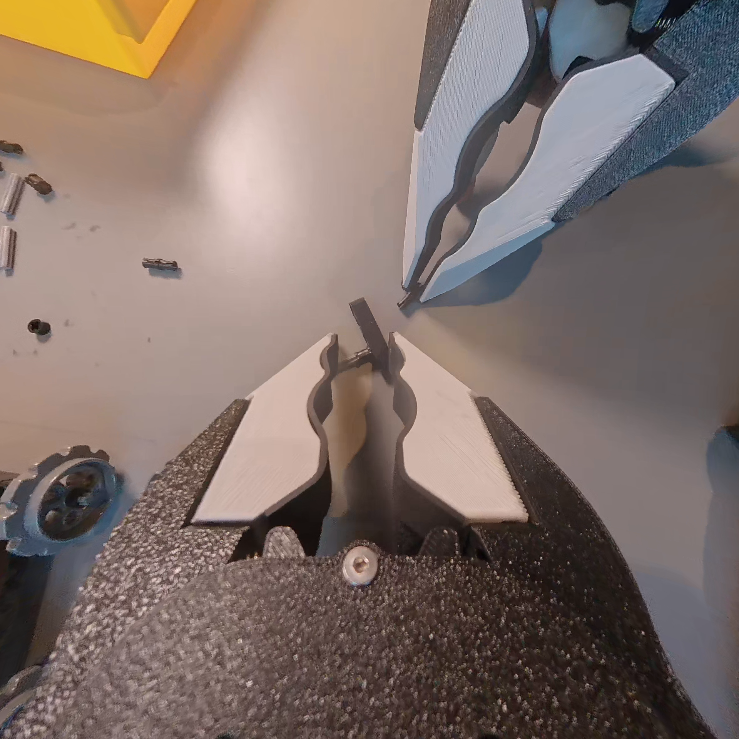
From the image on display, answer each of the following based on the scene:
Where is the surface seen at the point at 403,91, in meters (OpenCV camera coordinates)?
(0.021, -0.169, 0.188)

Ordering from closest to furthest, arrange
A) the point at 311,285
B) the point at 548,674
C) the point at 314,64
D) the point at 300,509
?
the point at 548,674 < the point at 300,509 < the point at 311,285 < the point at 314,64

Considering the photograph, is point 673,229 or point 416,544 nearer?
point 416,544

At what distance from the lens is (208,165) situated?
17.7cm

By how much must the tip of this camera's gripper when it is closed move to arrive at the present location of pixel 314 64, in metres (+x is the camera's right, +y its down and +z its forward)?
(-0.034, -0.174, 0.039)

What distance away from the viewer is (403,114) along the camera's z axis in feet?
0.606

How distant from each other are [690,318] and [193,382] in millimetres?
256

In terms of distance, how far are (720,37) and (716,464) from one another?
164mm

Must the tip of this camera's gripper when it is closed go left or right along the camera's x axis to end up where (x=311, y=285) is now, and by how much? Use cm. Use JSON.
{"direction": "left", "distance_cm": 3.1}

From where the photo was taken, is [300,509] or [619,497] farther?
[619,497]

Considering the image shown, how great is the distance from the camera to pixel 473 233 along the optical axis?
0.407 feet

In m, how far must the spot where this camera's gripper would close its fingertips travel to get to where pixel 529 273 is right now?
0.094

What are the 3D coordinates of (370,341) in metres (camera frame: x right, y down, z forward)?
(0.000, -0.014, 0.154)

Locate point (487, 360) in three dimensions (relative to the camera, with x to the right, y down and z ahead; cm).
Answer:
(6.0, -0.5, 15.6)

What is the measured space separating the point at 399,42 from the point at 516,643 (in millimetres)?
287

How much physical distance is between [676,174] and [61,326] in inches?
13.56

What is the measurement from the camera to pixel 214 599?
0.048m

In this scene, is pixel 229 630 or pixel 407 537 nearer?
pixel 229 630

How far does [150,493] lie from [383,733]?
0.060 metres

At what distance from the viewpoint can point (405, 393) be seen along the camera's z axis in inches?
4.11

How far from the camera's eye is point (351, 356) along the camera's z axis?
6.11 inches

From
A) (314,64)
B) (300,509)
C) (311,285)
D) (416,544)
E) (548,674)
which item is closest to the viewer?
(548,674)

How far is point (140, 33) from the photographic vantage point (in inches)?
6.16

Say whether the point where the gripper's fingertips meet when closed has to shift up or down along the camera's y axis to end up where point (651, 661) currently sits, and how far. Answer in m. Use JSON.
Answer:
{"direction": "down", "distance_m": 0.057}

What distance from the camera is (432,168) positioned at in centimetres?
12.1

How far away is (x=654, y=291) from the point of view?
0.164 metres

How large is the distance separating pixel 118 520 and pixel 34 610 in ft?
0.145
